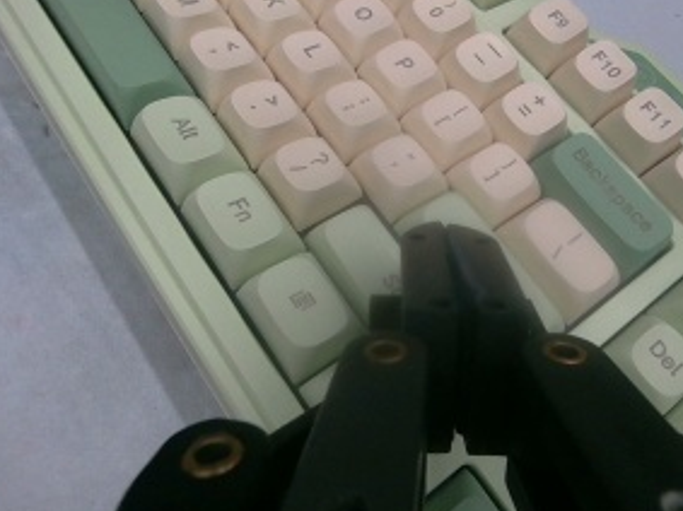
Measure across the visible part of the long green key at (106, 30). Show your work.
Physical size ≈ 1.7 cm
Opposite edges: (76, 51), (136, 11)
Apparent size = √((136 - 76)² + (51 - 11)²) = 72 px
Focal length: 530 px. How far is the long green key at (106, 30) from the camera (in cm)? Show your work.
Depth = focal length · physical size / apparent size = 530 · 1.7 / 72 = 12.5 cm
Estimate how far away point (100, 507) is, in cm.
10.3
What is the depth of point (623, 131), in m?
0.135
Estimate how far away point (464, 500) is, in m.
0.085
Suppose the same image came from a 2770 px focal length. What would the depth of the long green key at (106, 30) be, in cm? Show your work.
Depth = focal length · physical size / apparent size = 2770 · 1.7 / 72 = 65.4 cm
